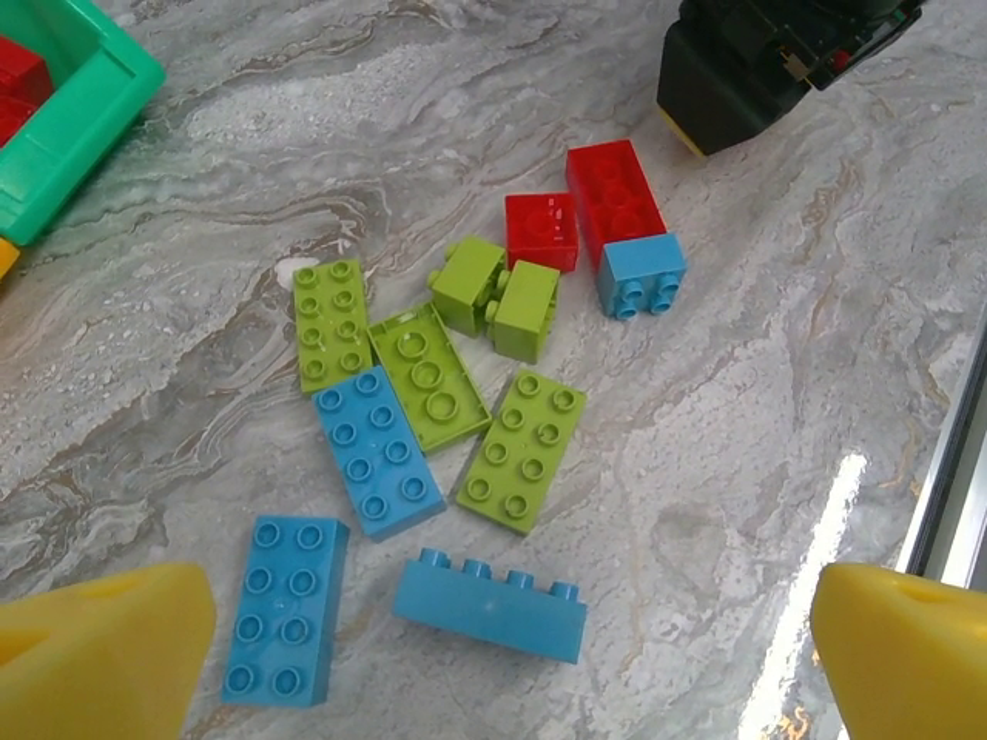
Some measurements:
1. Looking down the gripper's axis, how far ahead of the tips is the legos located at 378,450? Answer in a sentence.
The forward offset of the legos located at 378,450 from the gripper's fingertips along the tool axis is 0.131 m.
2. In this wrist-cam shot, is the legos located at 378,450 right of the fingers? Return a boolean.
False
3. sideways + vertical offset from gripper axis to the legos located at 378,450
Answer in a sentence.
The sideways and vertical offset from the gripper's axis to the legos located at 378,450 is 0.051 m left and 0.059 m down.
